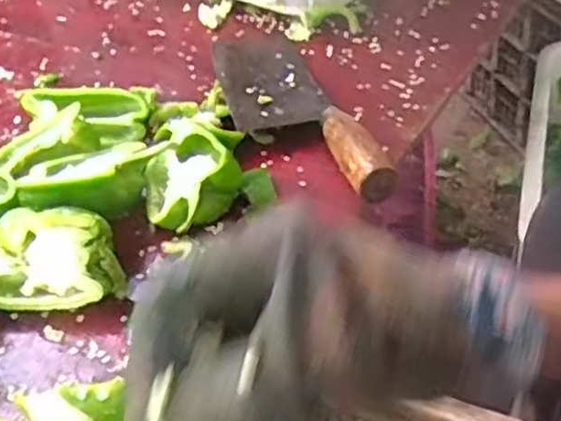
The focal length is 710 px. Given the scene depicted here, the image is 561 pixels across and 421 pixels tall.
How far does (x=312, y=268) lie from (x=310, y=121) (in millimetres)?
337

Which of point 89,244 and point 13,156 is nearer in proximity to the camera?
point 89,244

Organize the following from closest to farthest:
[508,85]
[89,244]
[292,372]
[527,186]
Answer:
[292,372] < [89,244] < [527,186] < [508,85]

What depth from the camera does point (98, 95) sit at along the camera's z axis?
0.57m

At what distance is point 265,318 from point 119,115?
0.39 metres

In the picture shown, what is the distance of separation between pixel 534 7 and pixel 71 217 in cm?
63.5

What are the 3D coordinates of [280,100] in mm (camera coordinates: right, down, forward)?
(0, -88, 571)

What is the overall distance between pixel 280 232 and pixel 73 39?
55.1cm

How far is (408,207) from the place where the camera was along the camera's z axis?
580mm

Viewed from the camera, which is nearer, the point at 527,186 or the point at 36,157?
the point at 36,157

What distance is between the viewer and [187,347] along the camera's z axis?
217 millimetres

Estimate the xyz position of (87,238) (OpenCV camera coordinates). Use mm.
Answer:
(-117, 17, 436)

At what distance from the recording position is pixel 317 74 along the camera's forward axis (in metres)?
0.61

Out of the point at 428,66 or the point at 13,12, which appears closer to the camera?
the point at 428,66

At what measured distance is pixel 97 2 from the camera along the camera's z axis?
730mm

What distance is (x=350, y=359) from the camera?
213 millimetres

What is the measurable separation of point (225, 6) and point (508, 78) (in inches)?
18.35

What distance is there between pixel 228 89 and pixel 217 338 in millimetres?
401

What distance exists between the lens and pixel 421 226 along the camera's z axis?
1.961 feet

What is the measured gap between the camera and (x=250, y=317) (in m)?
0.22

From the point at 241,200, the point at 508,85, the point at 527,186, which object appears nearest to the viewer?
the point at 241,200

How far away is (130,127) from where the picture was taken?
56.5cm

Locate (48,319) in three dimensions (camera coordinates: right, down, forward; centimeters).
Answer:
(-14.3, 6.8, 44.7)
